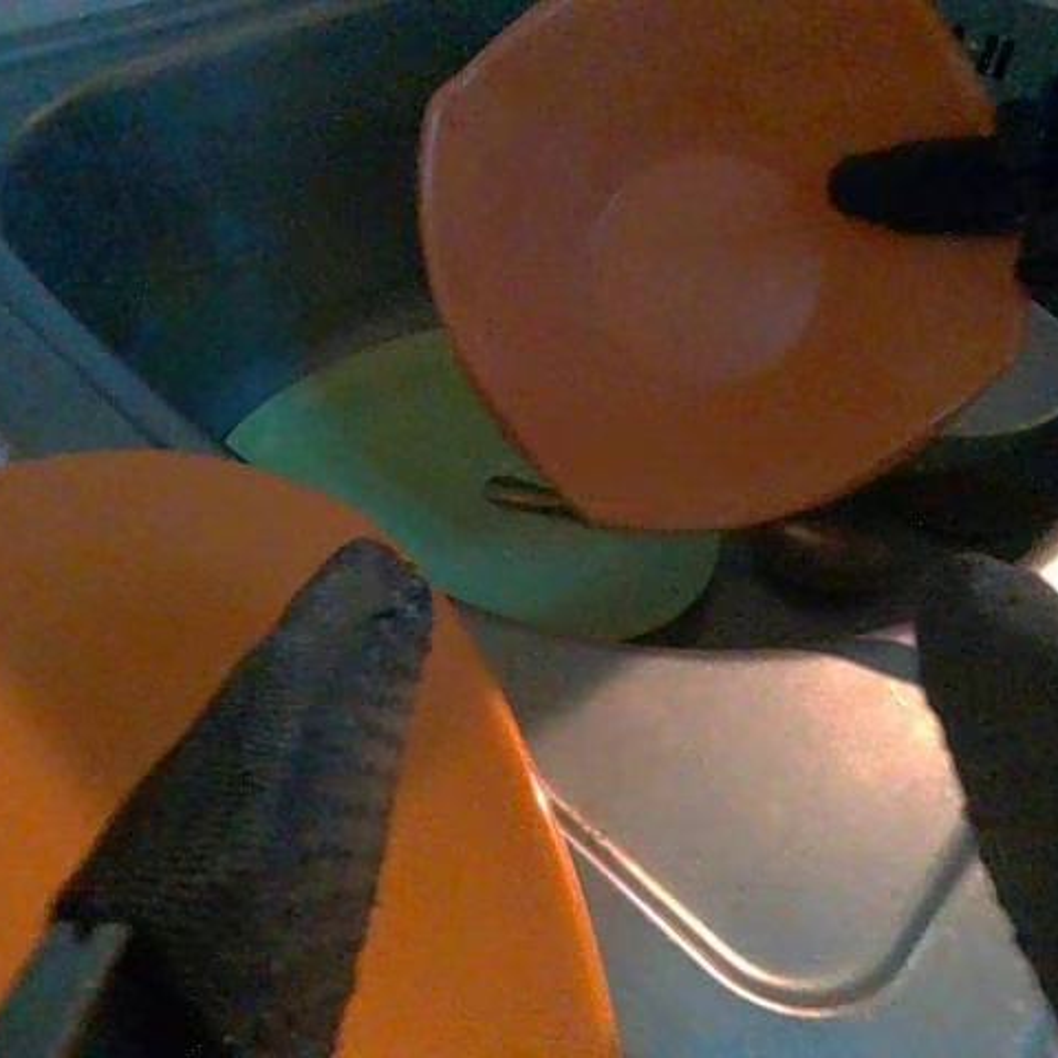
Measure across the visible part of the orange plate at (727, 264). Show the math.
Real span ≈ 19.0 cm
Edges: (430, 264), (1012, 264)
Span in pixels = 1012 - 430 = 582 px
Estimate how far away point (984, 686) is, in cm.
8.6
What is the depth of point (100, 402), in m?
0.21
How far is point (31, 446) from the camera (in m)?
0.20
